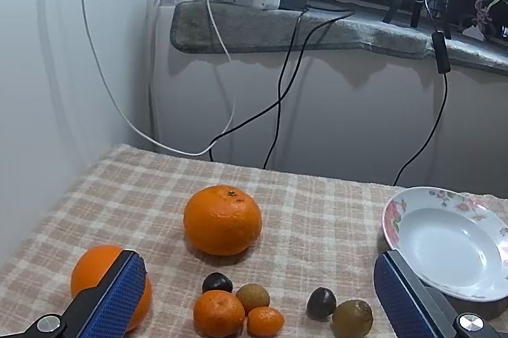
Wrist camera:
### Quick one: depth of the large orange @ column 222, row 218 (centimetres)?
29.5 centimeters

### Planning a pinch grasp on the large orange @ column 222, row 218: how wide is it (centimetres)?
7.3 centimeters

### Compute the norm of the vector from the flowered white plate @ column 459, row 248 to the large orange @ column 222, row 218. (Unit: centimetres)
27.2 centimeters

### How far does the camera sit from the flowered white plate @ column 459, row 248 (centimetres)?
33.3 centimeters

